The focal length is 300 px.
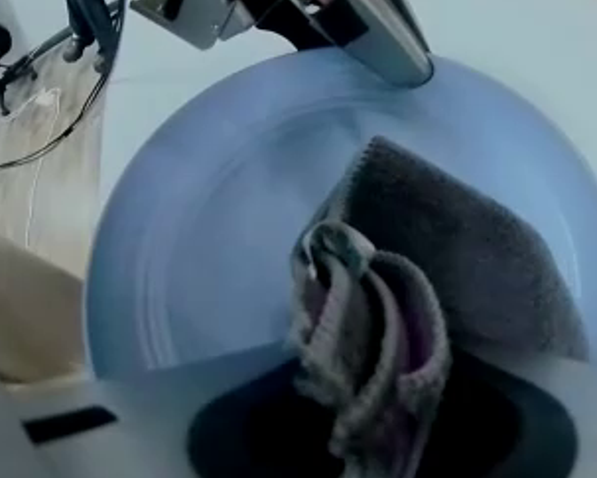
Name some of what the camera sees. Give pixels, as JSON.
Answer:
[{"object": "grey cloth", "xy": [436, 231]}]

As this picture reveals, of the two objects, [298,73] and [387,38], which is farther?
[298,73]

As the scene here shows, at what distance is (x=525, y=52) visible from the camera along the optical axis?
17.8cm

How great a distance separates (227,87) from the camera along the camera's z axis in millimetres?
169

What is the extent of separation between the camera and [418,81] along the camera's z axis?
15.0 centimetres

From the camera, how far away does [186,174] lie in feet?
0.566

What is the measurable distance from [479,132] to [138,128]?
254 millimetres

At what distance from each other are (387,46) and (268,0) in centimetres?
6.9

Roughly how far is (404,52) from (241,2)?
0.092 m

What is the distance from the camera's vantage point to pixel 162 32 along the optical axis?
28.4 cm

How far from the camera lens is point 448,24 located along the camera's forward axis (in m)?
0.209

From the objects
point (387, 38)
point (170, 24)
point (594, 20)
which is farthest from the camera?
point (594, 20)

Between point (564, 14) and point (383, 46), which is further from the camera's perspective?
point (564, 14)

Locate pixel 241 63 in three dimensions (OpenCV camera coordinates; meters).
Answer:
(-0.055, -0.144, 0.231)

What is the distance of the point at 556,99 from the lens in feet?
0.508

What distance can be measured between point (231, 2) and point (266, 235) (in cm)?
12.4

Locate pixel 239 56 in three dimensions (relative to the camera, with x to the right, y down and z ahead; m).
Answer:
(-0.059, -0.156, 0.236)

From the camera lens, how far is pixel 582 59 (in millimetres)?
160
